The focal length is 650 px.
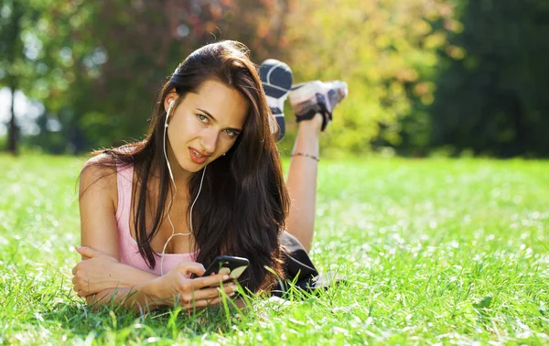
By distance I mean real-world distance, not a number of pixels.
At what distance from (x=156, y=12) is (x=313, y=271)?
11.4 metres

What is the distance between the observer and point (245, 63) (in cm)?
271

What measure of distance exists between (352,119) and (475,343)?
15.7 metres

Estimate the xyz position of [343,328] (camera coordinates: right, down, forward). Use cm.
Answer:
(23, 52, 221)

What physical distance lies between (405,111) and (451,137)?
1849 mm

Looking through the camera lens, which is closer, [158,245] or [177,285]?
[177,285]

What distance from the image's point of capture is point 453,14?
71.2 feet

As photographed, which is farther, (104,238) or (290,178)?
(290,178)

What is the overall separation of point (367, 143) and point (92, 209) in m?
18.4

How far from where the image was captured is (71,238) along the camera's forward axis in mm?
4289

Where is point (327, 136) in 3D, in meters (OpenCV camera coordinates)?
(1.35, -0.93, 16.81)

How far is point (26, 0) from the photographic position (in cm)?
1956

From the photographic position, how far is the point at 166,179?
2924mm

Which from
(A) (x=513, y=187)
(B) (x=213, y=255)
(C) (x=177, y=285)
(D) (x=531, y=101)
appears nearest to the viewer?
(C) (x=177, y=285)

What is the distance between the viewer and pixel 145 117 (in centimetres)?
1433

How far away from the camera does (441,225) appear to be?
4.95m

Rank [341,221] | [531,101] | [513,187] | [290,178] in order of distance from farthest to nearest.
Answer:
[531,101] → [513,187] → [341,221] → [290,178]

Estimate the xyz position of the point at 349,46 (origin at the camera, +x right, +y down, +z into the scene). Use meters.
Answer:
(1.72, -2.93, 15.10)

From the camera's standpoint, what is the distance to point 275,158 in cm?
302

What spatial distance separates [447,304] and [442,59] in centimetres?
2086

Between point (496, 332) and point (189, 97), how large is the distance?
1.48 metres

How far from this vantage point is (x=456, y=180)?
353 inches

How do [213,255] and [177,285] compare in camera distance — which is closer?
[177,285]
